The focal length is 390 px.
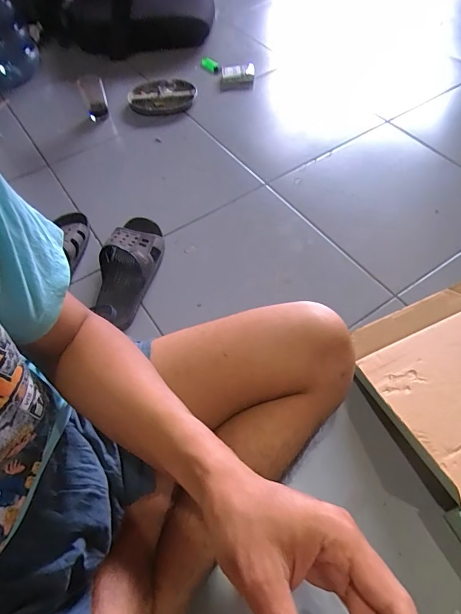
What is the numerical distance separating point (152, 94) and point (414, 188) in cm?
76.9

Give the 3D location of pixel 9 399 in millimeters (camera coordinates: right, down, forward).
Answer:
(-173, 72, 307)

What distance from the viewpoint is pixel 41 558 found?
39.1 cm

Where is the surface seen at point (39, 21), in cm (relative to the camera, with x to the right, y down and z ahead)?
(-63.5, -95.4, 130.2)

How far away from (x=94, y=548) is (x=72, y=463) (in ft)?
0.303

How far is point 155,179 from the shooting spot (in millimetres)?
1012

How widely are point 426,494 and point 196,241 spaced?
1.991 feet

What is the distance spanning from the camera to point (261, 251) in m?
0.802

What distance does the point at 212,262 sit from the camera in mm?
811

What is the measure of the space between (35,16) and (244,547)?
5.490 feet

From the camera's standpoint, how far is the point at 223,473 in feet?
0.852

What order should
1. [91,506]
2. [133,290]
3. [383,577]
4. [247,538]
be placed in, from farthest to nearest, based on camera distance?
[133,290]
[91,506]
[247,538]
[383,577]

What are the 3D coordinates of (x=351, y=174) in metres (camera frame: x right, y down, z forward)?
(0.281, -0.309, 0.910)

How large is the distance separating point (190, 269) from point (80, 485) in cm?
47.6

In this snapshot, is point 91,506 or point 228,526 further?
point 91,506

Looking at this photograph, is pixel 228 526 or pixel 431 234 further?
pixel 431 234

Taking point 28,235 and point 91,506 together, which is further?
point 91,506

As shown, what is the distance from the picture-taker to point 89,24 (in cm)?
129.8

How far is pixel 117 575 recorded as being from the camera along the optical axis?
0.441m

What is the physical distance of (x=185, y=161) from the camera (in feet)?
3.303

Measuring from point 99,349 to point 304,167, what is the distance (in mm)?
765

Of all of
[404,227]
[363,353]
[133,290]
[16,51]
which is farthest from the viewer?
[16,51]

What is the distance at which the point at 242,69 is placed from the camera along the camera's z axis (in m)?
1.122
